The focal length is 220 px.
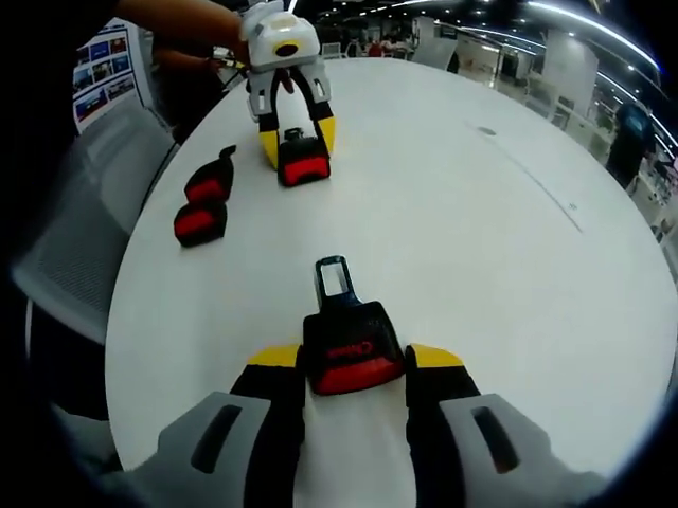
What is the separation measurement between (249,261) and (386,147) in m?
0.217

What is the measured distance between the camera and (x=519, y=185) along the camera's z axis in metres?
0.220

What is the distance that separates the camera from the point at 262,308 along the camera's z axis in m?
0.145

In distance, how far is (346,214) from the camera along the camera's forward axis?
0.196 meters

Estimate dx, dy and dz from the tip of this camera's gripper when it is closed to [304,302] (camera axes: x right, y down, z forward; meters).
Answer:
(-0.032, -0.026, 0.022)

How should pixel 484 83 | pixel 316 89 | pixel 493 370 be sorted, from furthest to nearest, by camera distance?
pixel 484 83
pixel 316 89
pixel 493 370

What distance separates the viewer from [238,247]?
0.180m

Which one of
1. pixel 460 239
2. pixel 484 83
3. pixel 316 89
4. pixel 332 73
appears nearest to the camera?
pixel 460 239

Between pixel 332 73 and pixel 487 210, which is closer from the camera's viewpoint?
pixel 487 210

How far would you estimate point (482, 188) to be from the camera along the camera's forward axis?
0.700 feet

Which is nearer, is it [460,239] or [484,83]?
[460,239]

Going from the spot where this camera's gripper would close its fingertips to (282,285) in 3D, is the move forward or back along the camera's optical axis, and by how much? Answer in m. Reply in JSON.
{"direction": "forward", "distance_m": 0.031}

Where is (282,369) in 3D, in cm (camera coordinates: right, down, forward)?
(-2.5, 4.8, 7.8)

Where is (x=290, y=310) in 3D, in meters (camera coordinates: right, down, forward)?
(-0.037, 0.041, 0.144)

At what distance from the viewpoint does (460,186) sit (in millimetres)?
215

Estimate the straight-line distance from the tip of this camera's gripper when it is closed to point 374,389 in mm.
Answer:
27

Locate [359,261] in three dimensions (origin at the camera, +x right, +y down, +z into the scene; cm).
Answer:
(1.0, 0.9, 16.5)

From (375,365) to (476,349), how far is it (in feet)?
0.244

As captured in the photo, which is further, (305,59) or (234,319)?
(305,59)

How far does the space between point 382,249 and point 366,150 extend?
0.157m

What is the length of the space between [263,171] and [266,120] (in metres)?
0.065

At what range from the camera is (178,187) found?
259 millimetres

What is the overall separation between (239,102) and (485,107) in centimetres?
75.3

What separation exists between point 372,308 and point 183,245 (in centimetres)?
18.4

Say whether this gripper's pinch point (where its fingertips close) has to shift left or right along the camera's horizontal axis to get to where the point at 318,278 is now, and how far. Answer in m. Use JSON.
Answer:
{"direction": "left", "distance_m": 0.023}

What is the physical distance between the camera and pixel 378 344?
0.103 metres

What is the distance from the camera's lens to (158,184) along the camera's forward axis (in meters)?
0.281
